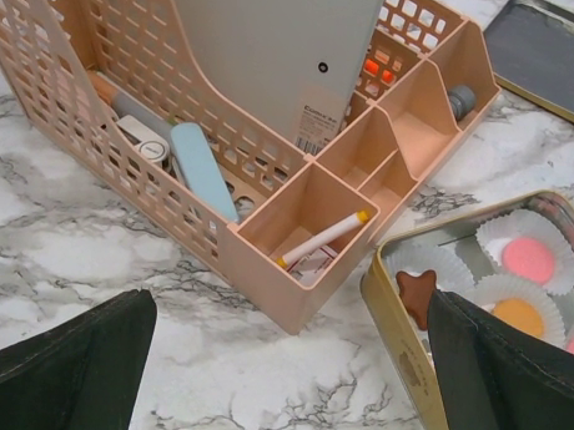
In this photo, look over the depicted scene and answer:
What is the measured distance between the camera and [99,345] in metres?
0.113

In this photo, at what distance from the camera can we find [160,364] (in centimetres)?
35.5

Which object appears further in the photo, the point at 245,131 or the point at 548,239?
the point at 548,239

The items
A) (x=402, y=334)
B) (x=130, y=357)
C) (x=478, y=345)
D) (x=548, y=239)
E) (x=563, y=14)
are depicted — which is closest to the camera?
(x=478, y=345)

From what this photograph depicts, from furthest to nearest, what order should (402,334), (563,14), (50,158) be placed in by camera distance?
1. (563,14)
2. (50,158)
3. (402,334)

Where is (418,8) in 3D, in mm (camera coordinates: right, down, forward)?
(131, -206, 489)

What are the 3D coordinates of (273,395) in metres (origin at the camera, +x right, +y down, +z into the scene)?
(-0.009, 0.131, 0.349)

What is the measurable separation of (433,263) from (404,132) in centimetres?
13.7

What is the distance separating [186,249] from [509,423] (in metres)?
0.342

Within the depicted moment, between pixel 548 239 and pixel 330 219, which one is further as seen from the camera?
pixel 548 239

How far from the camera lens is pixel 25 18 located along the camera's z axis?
0.317 m

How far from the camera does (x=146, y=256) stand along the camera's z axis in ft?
1.315

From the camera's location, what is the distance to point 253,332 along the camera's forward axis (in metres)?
0.373

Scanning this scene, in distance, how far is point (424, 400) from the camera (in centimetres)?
33.2

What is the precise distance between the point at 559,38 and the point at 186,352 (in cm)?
58.9

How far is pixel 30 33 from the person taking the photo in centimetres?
32.6

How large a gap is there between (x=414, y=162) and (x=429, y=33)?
0.150 meters

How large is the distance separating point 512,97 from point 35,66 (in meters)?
0.471

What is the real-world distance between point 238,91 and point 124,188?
0.409ft

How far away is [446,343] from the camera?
0.421 ft

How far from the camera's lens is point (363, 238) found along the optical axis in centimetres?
34.8

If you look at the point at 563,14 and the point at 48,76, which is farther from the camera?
the point at 563,14

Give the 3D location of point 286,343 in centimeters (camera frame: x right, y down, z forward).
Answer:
(0.0, 9.8, 37.1)
